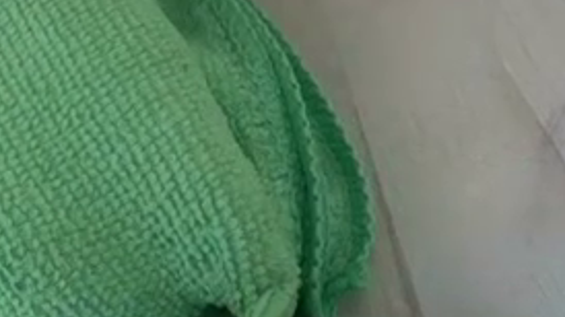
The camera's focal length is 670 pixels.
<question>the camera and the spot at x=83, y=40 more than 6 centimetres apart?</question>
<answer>yes</answer>
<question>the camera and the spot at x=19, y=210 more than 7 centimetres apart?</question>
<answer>yes</answer>
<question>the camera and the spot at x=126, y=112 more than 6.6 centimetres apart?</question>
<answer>yes</answer>
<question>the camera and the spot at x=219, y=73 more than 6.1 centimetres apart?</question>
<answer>yes</answer>
